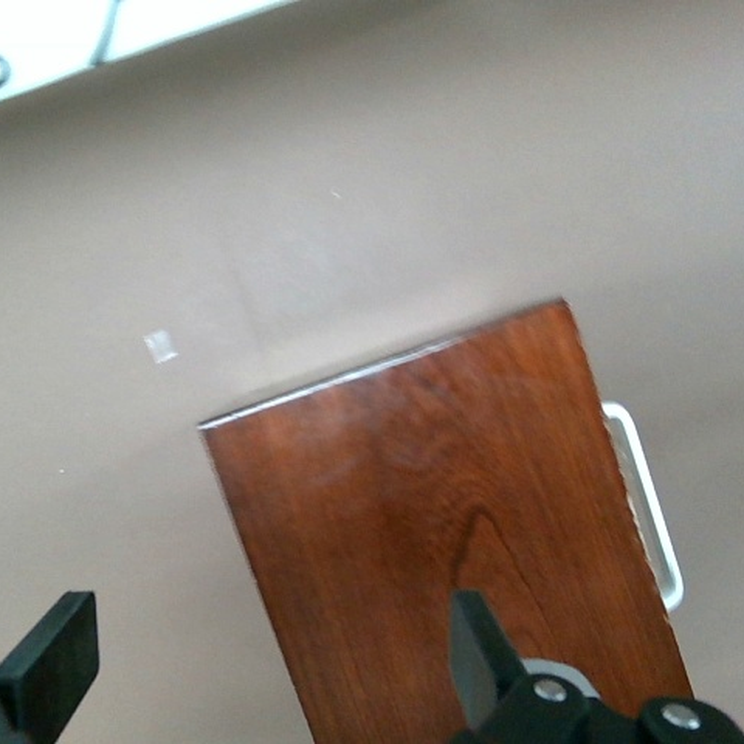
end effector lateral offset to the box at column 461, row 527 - 0.109 m right.
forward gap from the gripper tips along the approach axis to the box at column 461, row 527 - 0.229 m.
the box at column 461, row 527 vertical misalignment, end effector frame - 0.057 m down.
